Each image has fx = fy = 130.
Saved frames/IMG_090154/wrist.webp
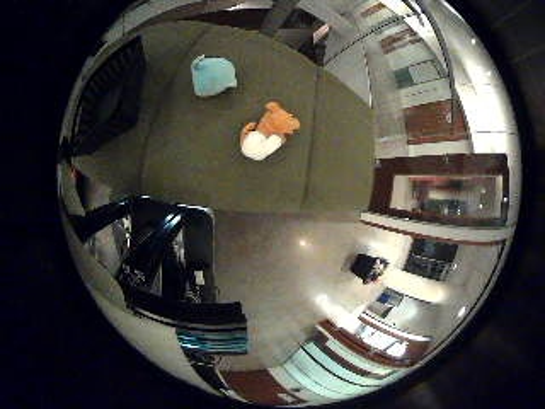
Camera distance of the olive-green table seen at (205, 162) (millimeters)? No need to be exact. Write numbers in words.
three hundred twenty-two millimetres
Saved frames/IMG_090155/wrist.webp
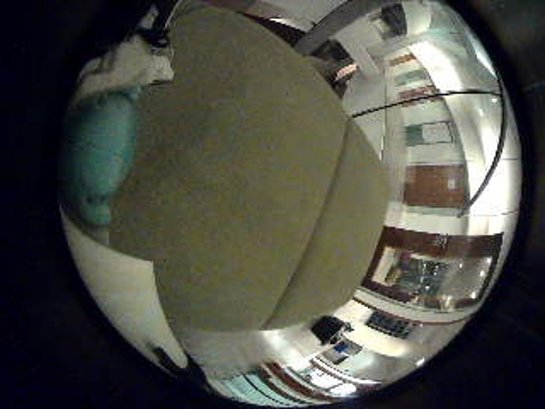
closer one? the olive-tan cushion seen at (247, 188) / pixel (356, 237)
the olive-tan cushion seen at (247, 188)
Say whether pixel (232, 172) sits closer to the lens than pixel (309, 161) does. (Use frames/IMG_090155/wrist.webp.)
yes
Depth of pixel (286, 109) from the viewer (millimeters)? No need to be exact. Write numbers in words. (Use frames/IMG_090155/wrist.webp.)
two hundred thirty-six millimetres
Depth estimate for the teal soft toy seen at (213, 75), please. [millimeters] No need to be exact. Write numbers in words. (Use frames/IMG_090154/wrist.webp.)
two hundred thirty-seven millimetres
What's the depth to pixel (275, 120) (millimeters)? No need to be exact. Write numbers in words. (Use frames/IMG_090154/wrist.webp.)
three hundred fifteen millimetres
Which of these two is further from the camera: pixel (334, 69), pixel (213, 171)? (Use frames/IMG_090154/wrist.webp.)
pixel (334, 69)
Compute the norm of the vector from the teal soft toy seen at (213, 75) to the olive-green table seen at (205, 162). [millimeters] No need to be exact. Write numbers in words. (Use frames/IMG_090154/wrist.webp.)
two hundred thirty-six millimetres
